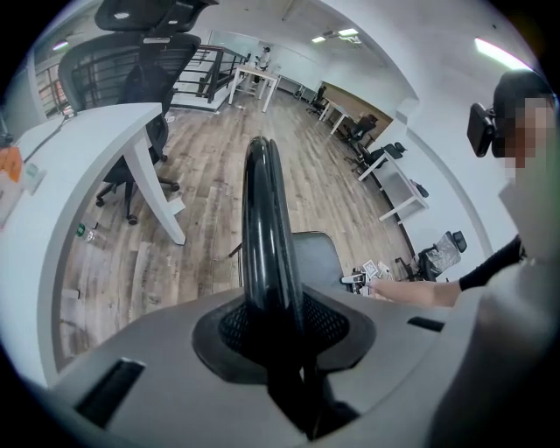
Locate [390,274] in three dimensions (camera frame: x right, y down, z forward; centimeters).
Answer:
(147.5, 71.6, 139.0)

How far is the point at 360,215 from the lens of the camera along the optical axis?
172.7 cm

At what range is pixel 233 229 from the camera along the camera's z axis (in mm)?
937

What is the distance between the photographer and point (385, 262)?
1471 millimetres

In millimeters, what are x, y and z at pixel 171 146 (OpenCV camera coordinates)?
(-1150, -792, 1058)

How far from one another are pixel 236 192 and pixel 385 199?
122.73 inches

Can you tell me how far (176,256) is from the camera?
0.691 metres

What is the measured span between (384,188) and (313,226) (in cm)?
259.0

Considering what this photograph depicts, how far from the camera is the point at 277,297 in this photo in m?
0.085

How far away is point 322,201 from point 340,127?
3818 millimetres

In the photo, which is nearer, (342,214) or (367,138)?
(342,214)

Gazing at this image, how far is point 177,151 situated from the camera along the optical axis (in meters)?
1.055

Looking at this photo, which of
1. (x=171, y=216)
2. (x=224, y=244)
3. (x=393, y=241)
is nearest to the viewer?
(x=171, y=216)

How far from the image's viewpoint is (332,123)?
12.634ft

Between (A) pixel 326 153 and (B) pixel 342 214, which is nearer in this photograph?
(B) pixel 342 214

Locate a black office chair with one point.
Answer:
(132, 69)

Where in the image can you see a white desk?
[96,141]

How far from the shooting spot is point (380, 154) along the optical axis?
215.1 centimetres

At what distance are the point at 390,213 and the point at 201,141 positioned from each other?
2.835 metres
